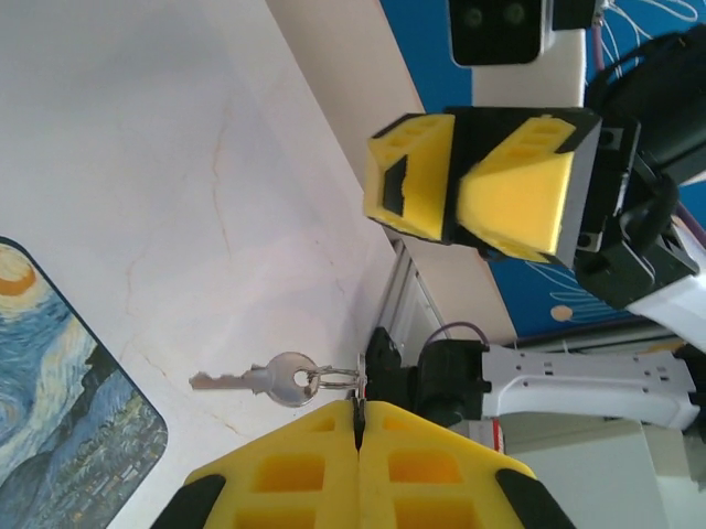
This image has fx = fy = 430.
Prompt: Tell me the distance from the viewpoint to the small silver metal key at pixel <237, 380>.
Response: ~35.2 cm.

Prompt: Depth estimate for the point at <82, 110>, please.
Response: ~30.3 cm.

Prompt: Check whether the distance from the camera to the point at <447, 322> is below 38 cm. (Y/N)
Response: N.

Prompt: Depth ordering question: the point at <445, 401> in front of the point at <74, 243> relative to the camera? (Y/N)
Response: N.

